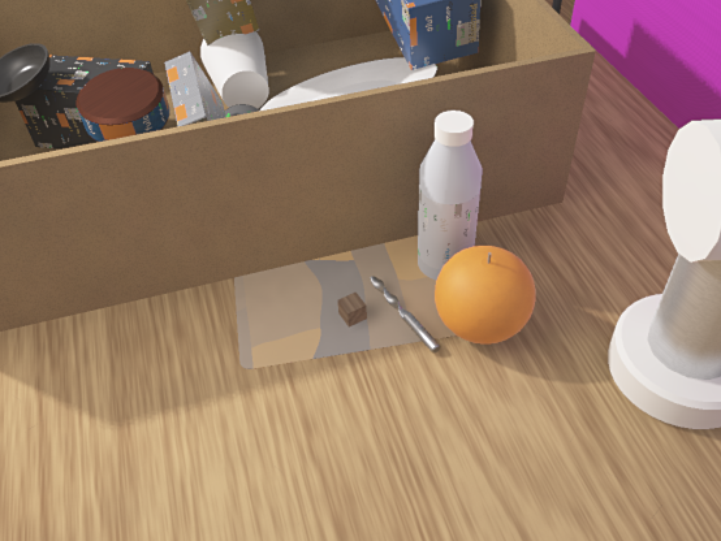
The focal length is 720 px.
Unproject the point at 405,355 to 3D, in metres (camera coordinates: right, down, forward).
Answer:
(0.038, 0.072, 0.609)

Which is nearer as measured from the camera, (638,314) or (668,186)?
(668,186)

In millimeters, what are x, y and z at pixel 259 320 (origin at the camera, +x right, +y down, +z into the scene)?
(-90, 45, 641)

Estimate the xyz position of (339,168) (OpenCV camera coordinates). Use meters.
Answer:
(-0.019, -0.089, 0.622)

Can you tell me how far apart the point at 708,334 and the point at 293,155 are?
0.345 metres

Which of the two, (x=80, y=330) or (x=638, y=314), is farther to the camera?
(x=80, y=330)

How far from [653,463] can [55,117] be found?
68.8cm

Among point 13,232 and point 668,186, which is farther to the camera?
point 13,232

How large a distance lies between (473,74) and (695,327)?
0.860 ft

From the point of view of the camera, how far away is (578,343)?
0.610 m

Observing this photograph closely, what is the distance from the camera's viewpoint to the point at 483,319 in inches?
22.23

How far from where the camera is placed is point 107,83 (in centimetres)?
71.2

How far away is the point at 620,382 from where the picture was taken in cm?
57.0

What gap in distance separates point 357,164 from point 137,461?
302mm

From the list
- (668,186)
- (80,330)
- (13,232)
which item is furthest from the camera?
(80,330)

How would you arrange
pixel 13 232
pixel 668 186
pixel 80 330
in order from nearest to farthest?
pixel 668 186
pixel 13 232
pixel 80 330

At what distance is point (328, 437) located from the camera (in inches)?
21.94

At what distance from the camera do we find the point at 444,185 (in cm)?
58.5

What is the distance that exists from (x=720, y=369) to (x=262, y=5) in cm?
68.1

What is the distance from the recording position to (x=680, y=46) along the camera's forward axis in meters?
0.942

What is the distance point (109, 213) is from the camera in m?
0.589

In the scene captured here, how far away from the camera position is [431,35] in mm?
742

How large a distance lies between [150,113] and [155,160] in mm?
148
